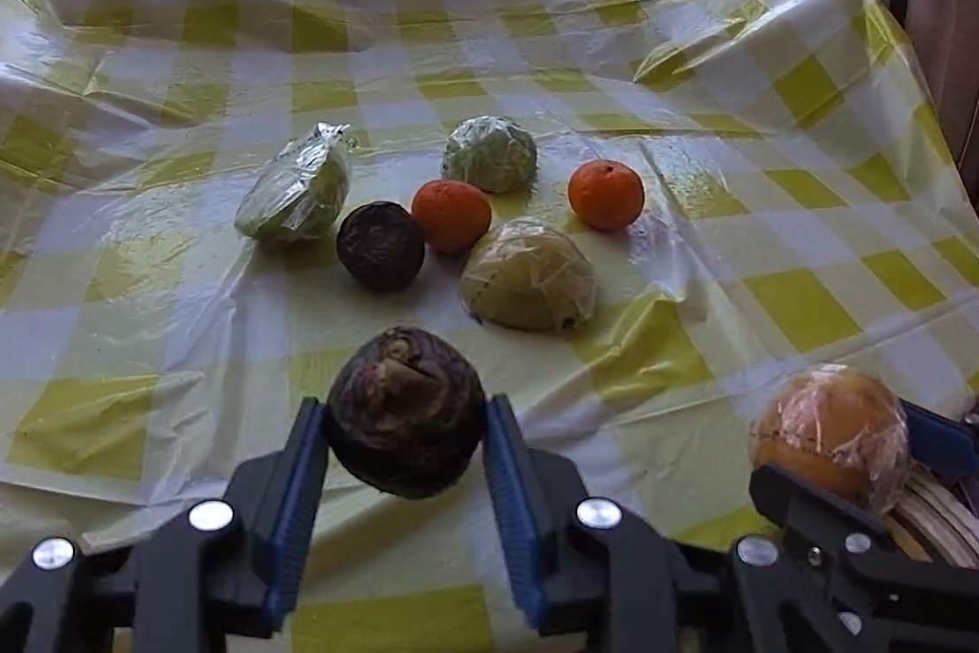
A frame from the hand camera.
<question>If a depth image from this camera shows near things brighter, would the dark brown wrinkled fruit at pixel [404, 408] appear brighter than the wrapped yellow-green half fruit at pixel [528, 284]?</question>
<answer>yes</answer>
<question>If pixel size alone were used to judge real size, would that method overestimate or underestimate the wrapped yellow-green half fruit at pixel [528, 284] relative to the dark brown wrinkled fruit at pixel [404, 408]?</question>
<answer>underestimate</answer>
